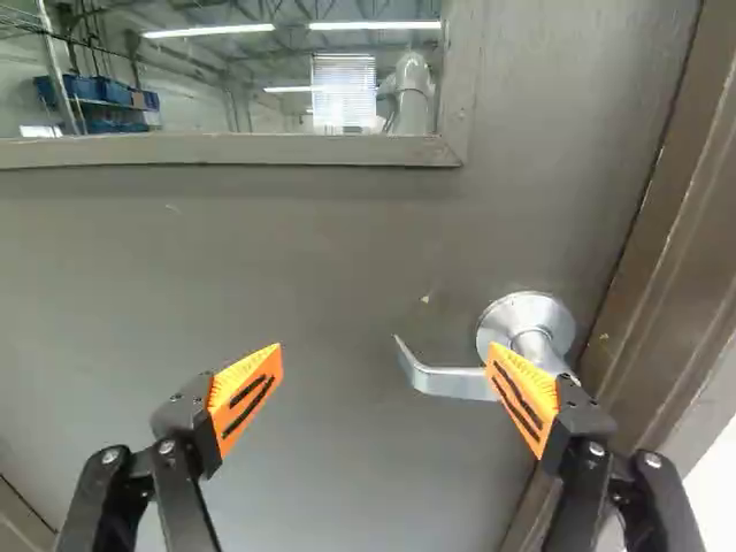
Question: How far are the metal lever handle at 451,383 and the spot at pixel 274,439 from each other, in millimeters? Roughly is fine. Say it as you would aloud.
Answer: two hundred fifty-eight millimetres

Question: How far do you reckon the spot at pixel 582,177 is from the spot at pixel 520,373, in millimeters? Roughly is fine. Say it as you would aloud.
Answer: one hundred fifty-five millimetres

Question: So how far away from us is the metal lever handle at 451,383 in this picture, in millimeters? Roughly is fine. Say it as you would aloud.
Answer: two hundred one millimetres

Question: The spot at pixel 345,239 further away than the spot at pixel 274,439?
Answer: no

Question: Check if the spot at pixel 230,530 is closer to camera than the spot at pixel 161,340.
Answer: no

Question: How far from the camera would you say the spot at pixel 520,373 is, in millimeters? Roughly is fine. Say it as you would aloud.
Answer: one hundred forty-two millimetres

